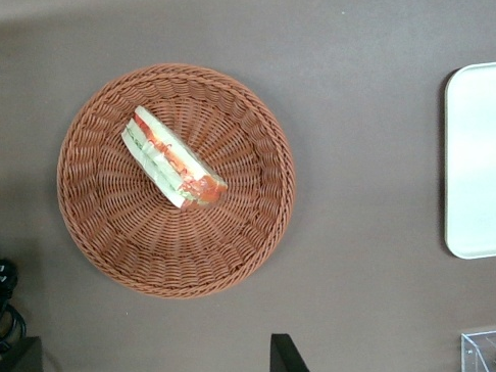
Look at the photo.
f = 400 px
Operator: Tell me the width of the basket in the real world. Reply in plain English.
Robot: Best guess: 29.0 cm.
